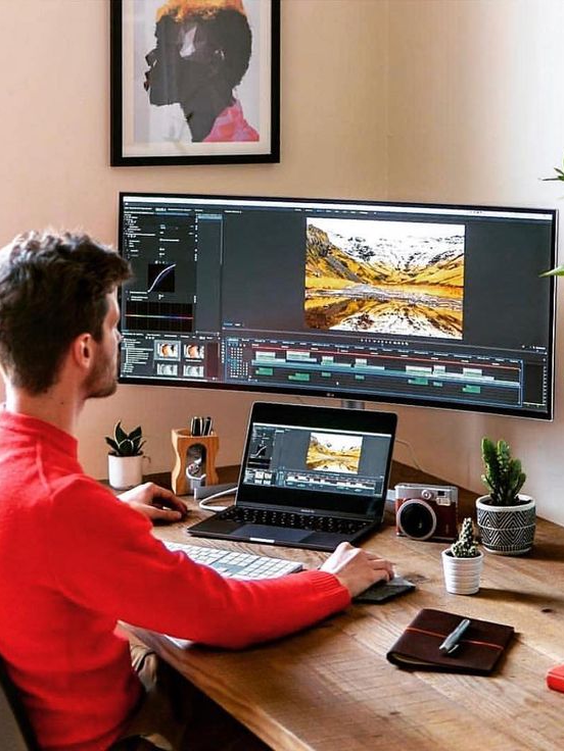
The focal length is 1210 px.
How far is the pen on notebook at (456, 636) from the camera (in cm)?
166.4
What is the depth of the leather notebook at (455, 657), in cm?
166.3
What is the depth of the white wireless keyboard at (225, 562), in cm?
199.6
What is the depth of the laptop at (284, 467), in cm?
231.1
